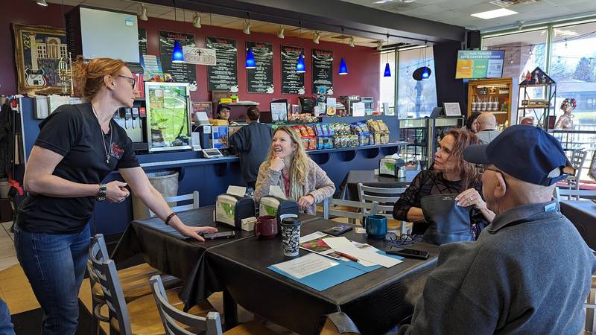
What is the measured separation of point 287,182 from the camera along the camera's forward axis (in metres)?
3.14

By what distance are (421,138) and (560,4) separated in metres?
3.31

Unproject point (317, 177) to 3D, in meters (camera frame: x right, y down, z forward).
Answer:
(0.15, 0.08, 3.19)

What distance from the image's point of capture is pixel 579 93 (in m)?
8.06

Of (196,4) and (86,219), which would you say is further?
(196,4)

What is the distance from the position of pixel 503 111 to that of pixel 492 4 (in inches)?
95.5

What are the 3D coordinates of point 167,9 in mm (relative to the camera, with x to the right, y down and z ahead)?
(-2317, -2805, 7363)

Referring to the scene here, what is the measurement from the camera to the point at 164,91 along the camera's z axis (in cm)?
494

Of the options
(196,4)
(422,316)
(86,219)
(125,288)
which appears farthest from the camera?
(196,4)

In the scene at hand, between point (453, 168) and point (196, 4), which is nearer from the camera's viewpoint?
point (453, 168)

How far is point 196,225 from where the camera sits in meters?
2.36

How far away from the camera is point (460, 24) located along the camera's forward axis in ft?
28.2

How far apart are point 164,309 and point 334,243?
0.84m

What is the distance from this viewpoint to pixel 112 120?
2.03 meters

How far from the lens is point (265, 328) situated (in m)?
1.92

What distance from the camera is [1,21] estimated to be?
656 cm

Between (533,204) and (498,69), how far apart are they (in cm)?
863

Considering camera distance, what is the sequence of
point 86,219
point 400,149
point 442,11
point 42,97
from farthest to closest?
point 400,149 → point 442,11 → point 42,97 → point 86,219

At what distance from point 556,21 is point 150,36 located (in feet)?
26.1

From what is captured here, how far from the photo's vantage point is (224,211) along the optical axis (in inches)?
92.0

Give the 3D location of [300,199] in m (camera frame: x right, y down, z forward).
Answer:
(0.02, 0.22, 2.94)

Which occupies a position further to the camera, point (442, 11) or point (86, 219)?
point (442, 11)

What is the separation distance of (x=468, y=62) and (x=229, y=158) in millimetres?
5932
